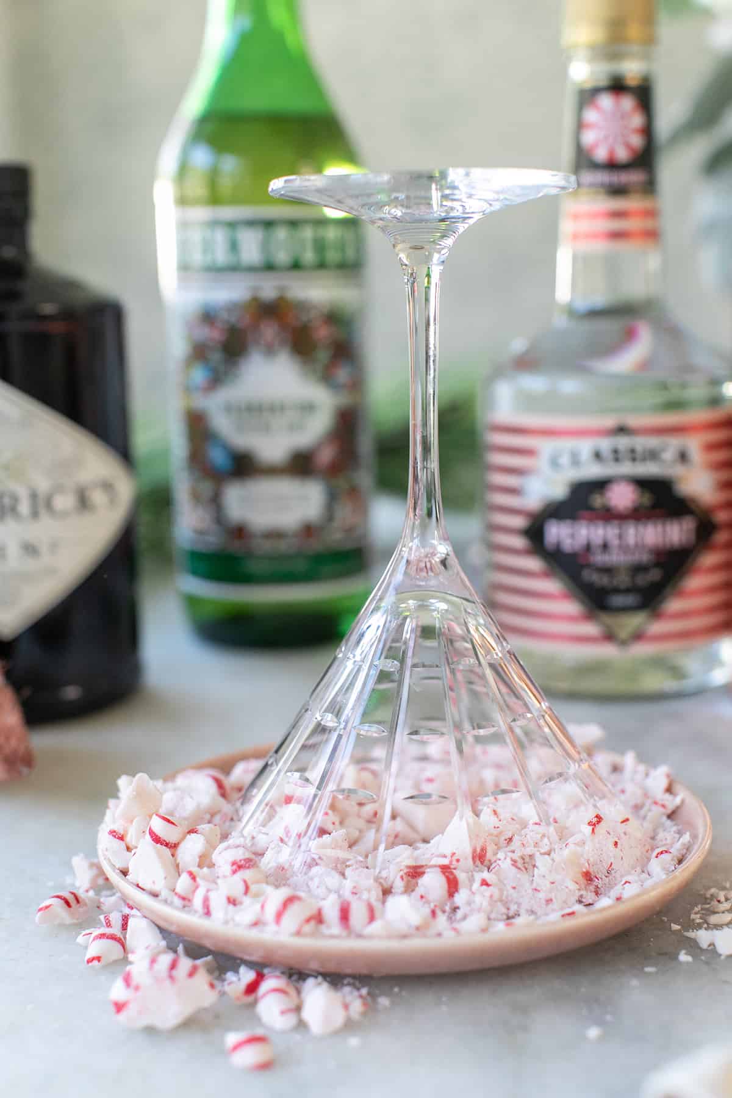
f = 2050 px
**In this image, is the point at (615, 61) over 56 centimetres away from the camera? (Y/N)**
Y

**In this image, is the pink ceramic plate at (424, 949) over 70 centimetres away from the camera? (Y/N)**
N

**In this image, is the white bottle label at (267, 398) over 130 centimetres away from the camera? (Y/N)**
N

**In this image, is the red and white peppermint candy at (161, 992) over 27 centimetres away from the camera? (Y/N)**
Y

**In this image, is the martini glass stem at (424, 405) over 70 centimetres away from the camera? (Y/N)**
N

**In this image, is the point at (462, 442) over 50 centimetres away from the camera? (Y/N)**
Y

